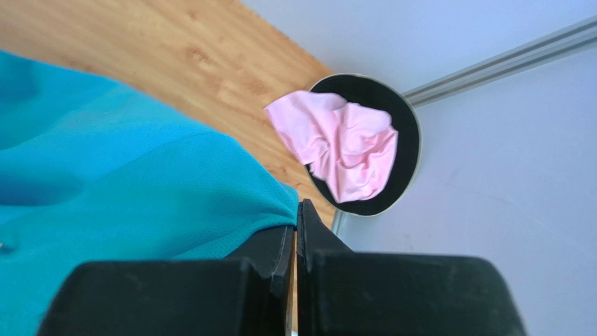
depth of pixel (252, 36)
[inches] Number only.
22.3
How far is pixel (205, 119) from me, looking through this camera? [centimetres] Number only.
49.3
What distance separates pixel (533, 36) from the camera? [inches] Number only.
18.3
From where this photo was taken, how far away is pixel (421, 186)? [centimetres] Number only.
56.7
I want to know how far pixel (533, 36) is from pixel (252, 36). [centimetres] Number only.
46.6
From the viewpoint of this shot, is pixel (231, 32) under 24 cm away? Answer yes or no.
no
